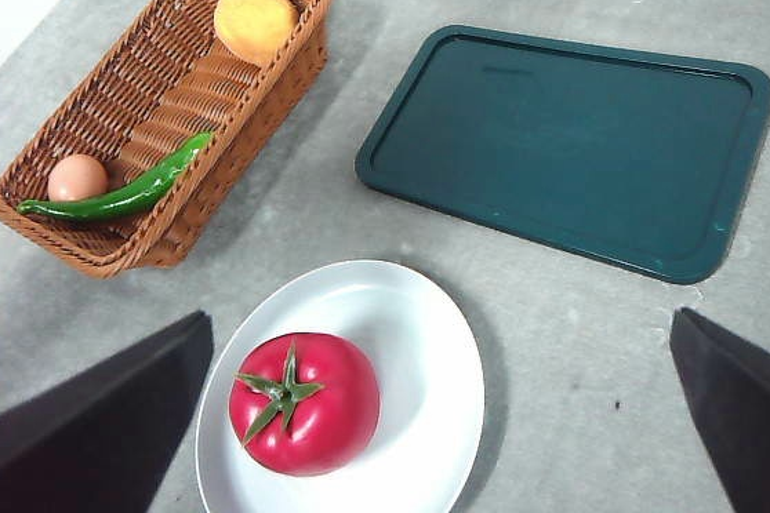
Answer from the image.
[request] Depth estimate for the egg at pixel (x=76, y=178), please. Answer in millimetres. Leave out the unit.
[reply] 508
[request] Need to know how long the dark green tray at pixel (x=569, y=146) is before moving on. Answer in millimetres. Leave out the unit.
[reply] 270
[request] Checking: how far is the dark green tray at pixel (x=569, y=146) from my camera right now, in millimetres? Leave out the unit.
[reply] 431
